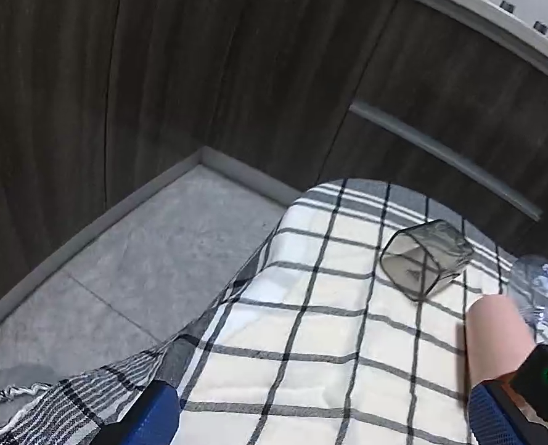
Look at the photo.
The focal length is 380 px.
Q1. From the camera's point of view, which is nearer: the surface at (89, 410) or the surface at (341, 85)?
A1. the surface at (89, 410)

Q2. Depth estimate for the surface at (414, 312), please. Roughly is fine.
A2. 358 mm

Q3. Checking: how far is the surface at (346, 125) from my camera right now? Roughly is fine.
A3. 985 mm

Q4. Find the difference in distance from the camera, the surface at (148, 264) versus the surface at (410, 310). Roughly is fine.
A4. 562 mm

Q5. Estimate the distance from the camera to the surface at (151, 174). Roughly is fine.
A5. 1013 mm

